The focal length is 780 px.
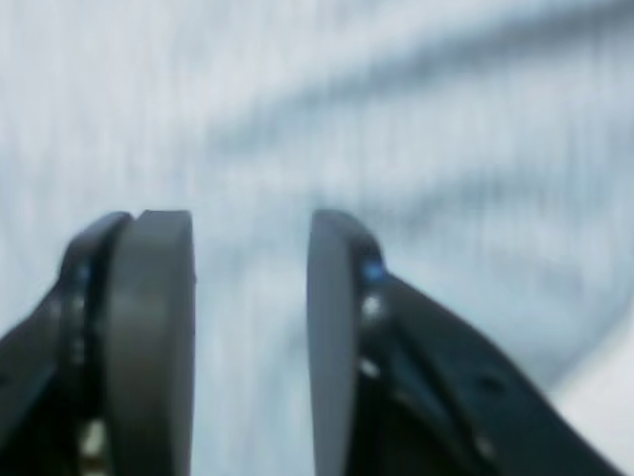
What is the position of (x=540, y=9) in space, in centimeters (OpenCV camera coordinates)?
(6.8, -6.9, 24.8)

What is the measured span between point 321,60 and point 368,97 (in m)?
0.02

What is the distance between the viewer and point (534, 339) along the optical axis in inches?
8.44

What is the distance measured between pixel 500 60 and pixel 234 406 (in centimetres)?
13.0

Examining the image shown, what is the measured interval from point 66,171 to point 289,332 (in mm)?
70

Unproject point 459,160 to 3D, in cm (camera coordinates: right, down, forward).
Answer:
(4.0, -2.1, 22.6)

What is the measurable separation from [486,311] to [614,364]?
0.04 meters

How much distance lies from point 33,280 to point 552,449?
5.92 inches

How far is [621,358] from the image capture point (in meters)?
0.22

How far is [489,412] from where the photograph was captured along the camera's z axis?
0.248 feet

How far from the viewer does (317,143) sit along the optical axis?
0.711ft

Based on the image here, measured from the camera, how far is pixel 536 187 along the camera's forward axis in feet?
0.75

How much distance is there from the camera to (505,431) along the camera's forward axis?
0.07 m

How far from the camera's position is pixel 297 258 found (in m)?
0.20

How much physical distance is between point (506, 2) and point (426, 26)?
0.093 feet

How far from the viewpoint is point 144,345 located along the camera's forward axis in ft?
0.29

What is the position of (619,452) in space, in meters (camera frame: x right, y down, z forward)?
(0.082, 0.059, 0.212)

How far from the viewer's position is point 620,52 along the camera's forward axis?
0.823 feet
